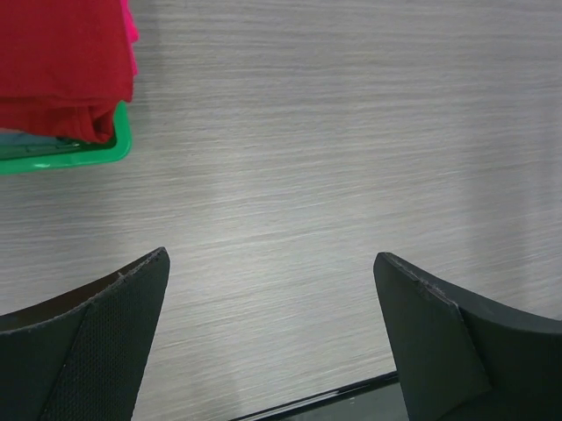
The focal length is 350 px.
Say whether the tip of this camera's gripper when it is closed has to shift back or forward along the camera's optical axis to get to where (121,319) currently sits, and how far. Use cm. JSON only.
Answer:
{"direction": "back", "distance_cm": 4.7}

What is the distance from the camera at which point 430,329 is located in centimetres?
9.7

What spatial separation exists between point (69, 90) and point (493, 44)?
0.534m

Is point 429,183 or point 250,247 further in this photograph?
point 429,183

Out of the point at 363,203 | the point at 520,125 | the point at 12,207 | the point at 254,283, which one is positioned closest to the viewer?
the point at 12,207

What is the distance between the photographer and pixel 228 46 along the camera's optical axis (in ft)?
1.227

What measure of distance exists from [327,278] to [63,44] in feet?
1.192

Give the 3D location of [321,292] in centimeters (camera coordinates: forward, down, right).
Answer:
(44.9, 10.4, 5.2)

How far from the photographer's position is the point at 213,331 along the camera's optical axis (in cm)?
41.0

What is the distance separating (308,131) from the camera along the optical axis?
415mm

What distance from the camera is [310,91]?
1.343ft

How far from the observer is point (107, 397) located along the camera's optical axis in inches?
3.69

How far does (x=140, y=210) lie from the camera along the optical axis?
1.207ft

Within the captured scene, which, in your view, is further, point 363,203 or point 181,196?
point 363,203

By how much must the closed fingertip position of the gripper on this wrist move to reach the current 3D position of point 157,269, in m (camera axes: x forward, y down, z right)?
(-0.015, 0.004, -0.045)

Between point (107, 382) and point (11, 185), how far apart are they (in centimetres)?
32.5

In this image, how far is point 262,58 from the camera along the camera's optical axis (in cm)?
38.7

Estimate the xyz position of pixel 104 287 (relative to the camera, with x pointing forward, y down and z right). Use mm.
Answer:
(100, 22, -52)

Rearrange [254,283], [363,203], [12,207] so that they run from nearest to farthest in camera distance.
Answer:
1. [12,207]
2. [254,283]
3. [363,203]

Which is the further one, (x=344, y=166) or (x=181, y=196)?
(x=344, y=166)

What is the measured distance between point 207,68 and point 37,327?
0.352 metres

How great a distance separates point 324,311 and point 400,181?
0.662ft

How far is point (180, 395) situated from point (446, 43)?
565 mm

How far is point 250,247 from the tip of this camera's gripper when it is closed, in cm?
26.5

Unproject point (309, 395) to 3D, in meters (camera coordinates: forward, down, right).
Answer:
(0.464, 0.248, 0.037)

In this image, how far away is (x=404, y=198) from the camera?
47.0 cm

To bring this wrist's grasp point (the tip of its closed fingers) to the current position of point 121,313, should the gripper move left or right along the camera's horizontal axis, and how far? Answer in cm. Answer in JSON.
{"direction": "left", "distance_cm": 4.5}
